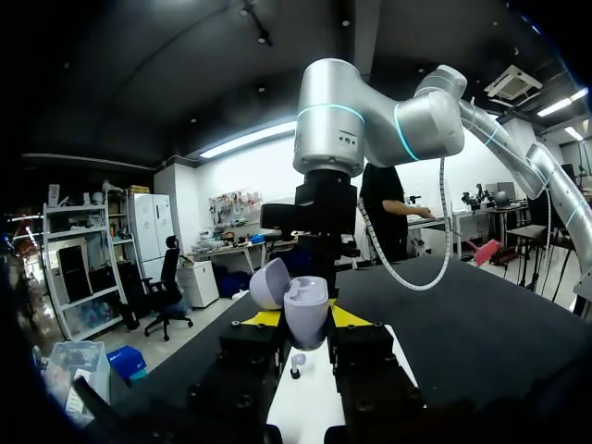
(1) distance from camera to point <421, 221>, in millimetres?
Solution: 2076 mm, roughly.
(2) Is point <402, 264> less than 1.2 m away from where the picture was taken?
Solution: yes
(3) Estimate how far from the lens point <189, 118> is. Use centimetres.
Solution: 264.0 cm, roughly.
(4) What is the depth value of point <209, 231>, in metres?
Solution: I'd say 3.325 m.
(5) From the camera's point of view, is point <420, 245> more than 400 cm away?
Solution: no
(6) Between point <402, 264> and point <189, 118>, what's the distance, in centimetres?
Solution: It comes to 393.3 cm.
